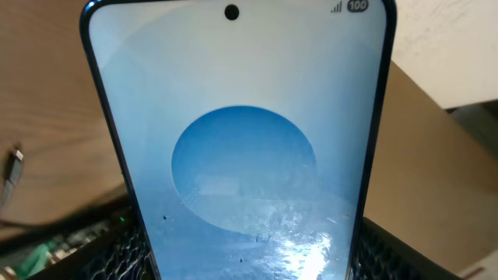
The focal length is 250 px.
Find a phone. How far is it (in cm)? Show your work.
Position in the image: (241, 81)
Opposite edges: (113, 139), (375, 139)
Size in pixels = 375 - 113 = 262 px
Real size ≈ 7.8 cm
Depth = focal length * real size / size in pixels = 250 * 7.8 / 262 = 7.4 cm
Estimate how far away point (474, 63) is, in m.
0.565
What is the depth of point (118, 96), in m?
0.071
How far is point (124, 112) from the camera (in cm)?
7.3
